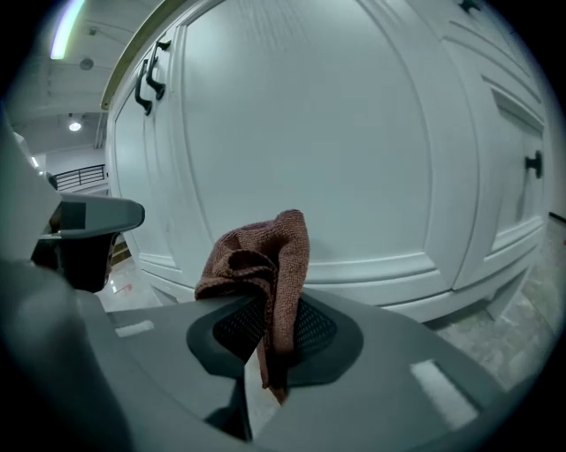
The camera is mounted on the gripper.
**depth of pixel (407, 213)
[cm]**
~10.9 cm

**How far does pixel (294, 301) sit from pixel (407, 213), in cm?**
~13.9 cm

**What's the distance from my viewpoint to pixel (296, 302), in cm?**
~8.2 cm

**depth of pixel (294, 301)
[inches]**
~3.2 in

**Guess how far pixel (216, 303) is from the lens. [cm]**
~6.9 cm

